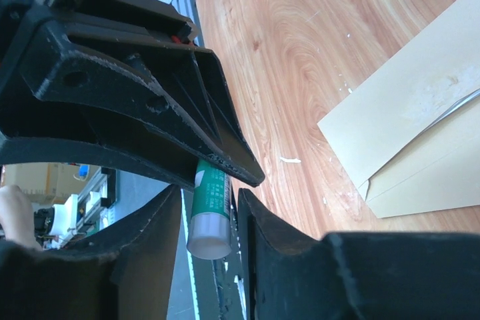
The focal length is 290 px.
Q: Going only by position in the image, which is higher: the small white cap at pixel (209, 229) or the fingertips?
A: the fingertips
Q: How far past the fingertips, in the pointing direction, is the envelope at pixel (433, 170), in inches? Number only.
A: 2.6
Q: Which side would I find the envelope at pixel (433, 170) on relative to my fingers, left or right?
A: right
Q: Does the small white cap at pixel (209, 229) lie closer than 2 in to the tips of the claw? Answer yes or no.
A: yes
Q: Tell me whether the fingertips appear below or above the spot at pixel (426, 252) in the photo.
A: above
